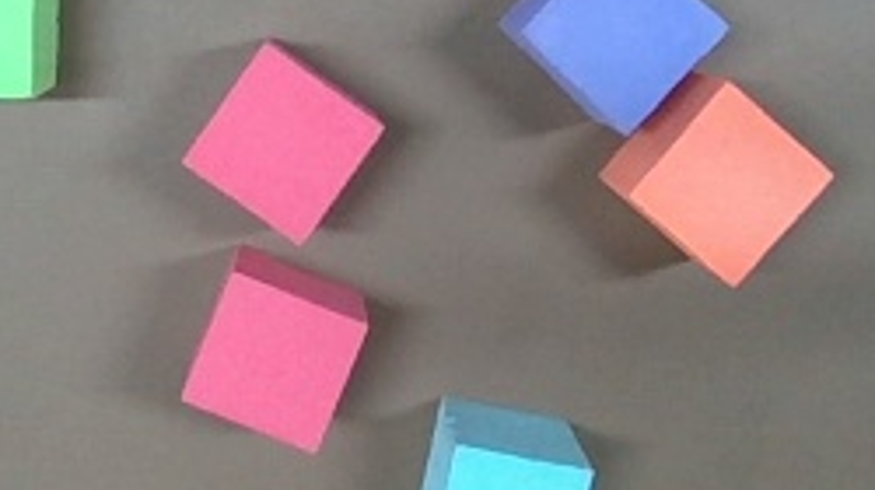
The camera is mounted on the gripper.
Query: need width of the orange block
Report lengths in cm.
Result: Probably around 7.1 centimetres.
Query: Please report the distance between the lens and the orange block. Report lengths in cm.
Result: It's roughly 55.1 centimetres from the lens.
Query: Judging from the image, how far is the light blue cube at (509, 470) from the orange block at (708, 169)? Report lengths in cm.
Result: I'd say 14.8 centimetres.
